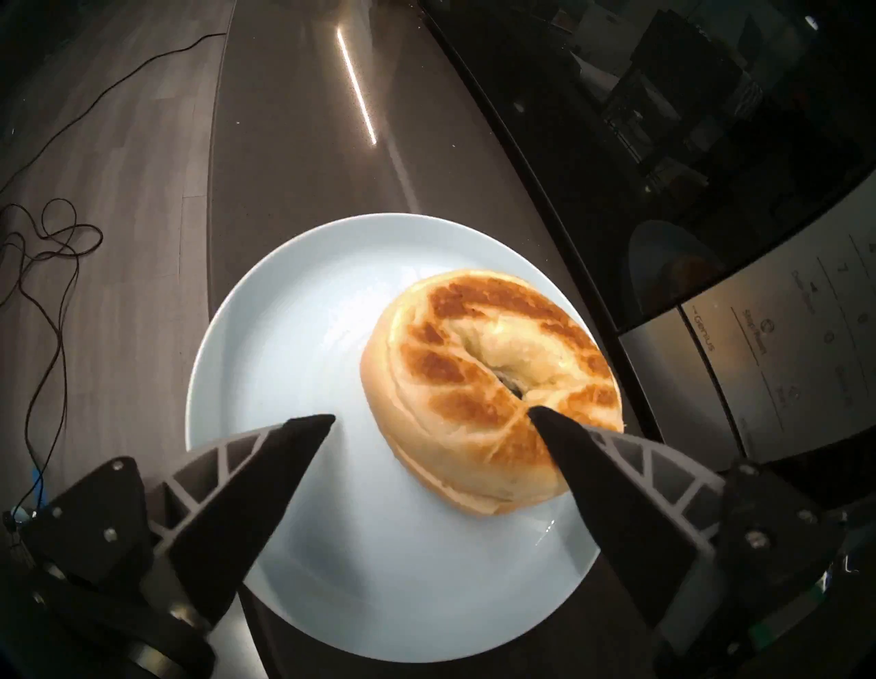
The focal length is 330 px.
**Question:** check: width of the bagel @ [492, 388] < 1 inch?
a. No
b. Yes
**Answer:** a.

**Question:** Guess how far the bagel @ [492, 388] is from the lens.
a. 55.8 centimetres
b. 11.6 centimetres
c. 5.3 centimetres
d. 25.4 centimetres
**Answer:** b.

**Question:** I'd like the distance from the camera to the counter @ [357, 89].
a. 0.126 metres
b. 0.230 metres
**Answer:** b.

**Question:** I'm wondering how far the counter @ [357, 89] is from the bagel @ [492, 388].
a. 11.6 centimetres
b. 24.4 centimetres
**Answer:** b.

